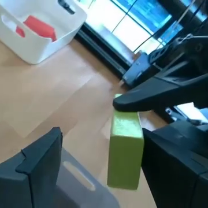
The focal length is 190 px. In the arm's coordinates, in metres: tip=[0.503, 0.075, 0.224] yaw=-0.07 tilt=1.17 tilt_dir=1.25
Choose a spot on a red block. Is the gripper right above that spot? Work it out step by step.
Red block: at (39, 26)
Spot straight below the gripper: (96, 138)
Gap right in the image ~ -0.041 m
Gap up in the image ~ 0.332 m
Image right, in the arm's axes = (cos(yaw), sin(yaw)) = (cos(-0.07), sin(-0.07)) = (0.998, -0.070)
Image up, in the arm's axes = (-sin(yaw), cos(yaw)) = (0.070, 0.998)
Move = gap right * image right + gap up * image up = -0.041 * (0.998, -0.070) + 0.332 * (0.070, 0.998) = (-0.018, 0.334) m
Goal = tip + move = (0.503, 0.075) + (-0.018, 0.334) = (0.485, 0.409) m
Length of the move = sqrt((-0.018)**2 + 0.334**2) = 0.334 m
Lined up (within 0.02 m)? 0.334 >= 0.02, so no
